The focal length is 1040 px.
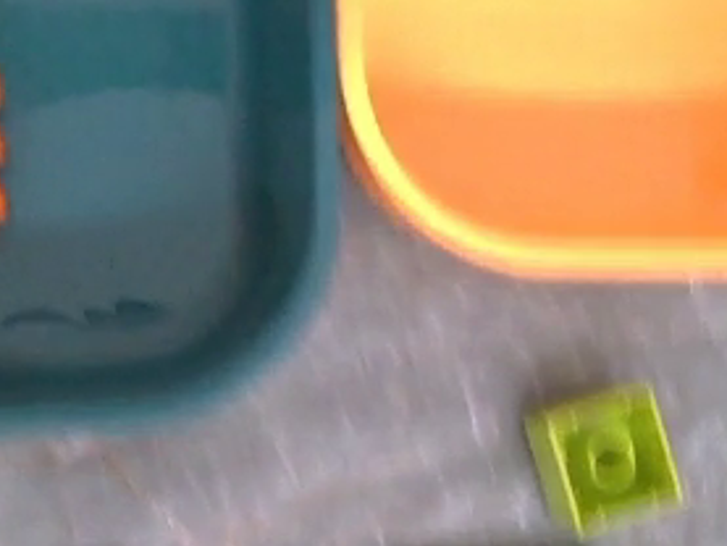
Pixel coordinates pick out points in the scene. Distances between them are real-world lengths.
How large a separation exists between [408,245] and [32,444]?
123mm

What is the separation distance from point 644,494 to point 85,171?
0.182 meters

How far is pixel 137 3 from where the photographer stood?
0.960 feet

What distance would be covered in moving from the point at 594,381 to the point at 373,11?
12.7cm

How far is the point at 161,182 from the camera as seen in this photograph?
0.291m

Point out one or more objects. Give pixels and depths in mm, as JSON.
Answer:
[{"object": "dark teal bin", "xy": [282, 69], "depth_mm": 272}]

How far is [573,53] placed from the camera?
320mm

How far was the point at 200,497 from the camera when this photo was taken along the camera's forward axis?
0.958 ft

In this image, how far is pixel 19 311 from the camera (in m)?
0.281

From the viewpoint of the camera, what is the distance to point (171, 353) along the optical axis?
287 millimetres

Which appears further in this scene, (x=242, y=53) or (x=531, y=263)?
(x=242, y=53)

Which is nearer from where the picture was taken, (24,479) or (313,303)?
(313,303)

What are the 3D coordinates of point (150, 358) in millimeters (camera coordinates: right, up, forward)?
(-60, -24, 285)

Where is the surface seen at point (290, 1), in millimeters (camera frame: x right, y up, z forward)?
(-19, 68, 261)

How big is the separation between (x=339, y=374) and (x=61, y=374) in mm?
80

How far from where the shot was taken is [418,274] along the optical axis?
0.310 m

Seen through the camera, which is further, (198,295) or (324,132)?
(198,295)

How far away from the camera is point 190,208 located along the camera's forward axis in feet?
0.958
